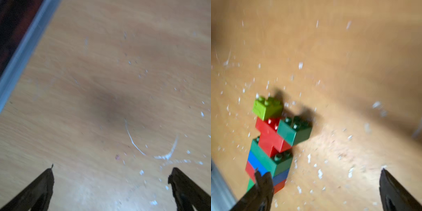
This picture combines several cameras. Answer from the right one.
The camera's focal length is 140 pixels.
distance from camera to the spot at (382,122)? I need it in m. Return JSON. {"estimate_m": 0.131}
The spot at (415,57) or the red block at (270,146): which one is farther away from the camera? Return JSON. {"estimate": "red block at (270,146)"}
distance camera the spot at (335,13)
I need it in m. Return JSON. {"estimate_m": 0.155}
Estimate the camera's range to the spot at (211,11). I need it in m. Return JSON. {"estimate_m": 0.368}
Range to the spot at (227,106)? I need it in m. Return JSON. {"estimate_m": 0.335}
Out of the spot at (260,5) and the spot at (369,209), which one is the farther away? Return JSON. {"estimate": "spot at (260,5)"}
The red block at (270,146) is how far from the spot at (415,57)? I need it in m. Return JSON. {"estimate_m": 0.192}
how far is the spot at (335,13) from the spot at (211,11) in real life
I need it in m. Return JSON. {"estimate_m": 0.391}
